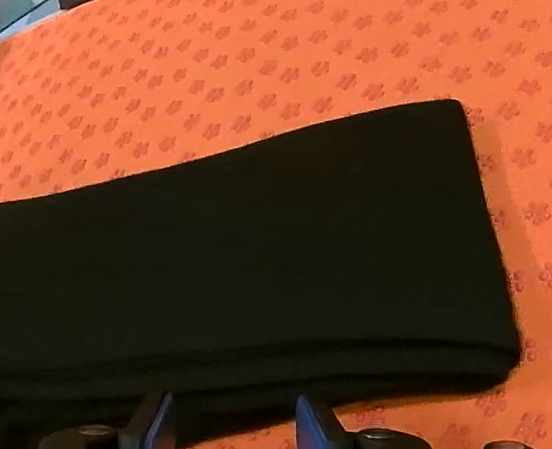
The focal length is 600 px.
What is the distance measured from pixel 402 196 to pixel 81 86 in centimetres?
26.3

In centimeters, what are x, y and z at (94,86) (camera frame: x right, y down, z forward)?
(-12.4, -9.7, 39.3)

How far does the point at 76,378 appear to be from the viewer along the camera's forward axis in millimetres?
235

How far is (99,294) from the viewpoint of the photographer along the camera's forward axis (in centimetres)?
25.3

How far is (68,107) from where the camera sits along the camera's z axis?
39.1 cm

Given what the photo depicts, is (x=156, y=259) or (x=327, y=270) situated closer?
(x=327, y=270)

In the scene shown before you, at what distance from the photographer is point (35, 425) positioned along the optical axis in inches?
9.28

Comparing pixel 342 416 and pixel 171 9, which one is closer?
pixel 342 416

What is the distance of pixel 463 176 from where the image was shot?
237 mm

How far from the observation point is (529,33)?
28.3 centimetres

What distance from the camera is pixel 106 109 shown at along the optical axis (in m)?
0.373

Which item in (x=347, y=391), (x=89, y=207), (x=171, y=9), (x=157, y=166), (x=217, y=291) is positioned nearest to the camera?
(x=347, y=391)

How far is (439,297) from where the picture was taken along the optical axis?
211 mm

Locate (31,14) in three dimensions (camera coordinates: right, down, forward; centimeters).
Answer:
(-23.0, -20.4, 51.2)

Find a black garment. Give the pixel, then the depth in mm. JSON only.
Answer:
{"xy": [155, 273], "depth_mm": 253}

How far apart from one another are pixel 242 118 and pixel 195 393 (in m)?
0.157

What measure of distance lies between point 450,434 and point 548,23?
217mm

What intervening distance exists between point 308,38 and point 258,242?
0.495 ft
